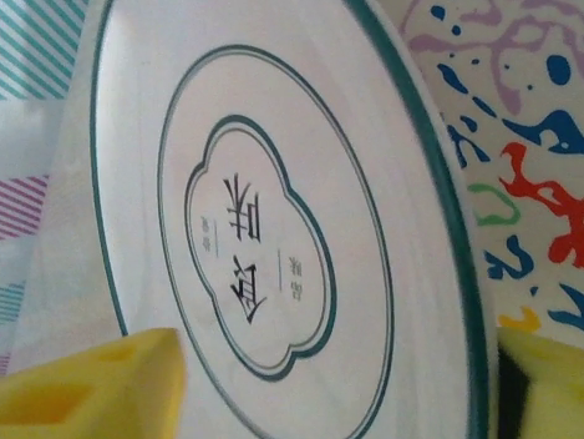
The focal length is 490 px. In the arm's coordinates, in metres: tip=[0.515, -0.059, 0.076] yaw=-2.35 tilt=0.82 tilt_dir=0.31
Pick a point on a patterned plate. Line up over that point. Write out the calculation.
Patterned plate: pixel (577, 117)
Spot straight below the gripper: (448, 291)
Offset right in the picture ≈ 0.031 m
Offset up in the picture ≈ 0.044 m
Picture right, in the arm's axes = (cos(yaw), sin(yaw)) = (cos(-2.35), sin(-2.35)) = (-0.703, -0.711)
Picture up, in the arm's axes = (-sin(yaw), cos(yaw)) = (0.711, -0.703)
Move = offset right × picture right + offset up × picture up = 0.031 × (-0.703, -0.711) + 0.044 × (0.711, -0.703) = (0.009, -0.053) m
Goal = tip + move = (0.515, -0.059) + (0.009, -0.053) = (0.524, -0.112) m
Distance to move = √(0.009² + (-0.053)²) = 0.054 m
Already lined up (within 0.02 m)? 0.054 ≥ 0.02, so no
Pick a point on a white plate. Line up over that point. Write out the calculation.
White plate: pixel (254, 243)
Spot straight below the gripper: (448, 291)
Offset right in the picture ≈ -0.066 m
Offset up in the picture ≈ 0.003 m
Picture right, in the arm's axes = (cos(yaw), sin(yaw)) = (cos(-2.35), sin(-2.35)) = (-0.703, -0.711)
Picture up, in the arm's axes = (-sin(yaw), cos(yaw)) = (0.711, -0.703)
Move = offset right × picture right + offset up × picture up = -0.066 × (-0.703, -0.711) + 0.003 × (0.711, -0.703) = (0.049, 0.045) m
Goal = tip + move = (0.515, -0.059) + (0.049, 0.045) = (0.564, -0.014) m
Distance to move = √(0.049² + 0.045²) = 0.067 m
Already lined up (within 0.02 m)? 0.067 ≥ 0.02, so no
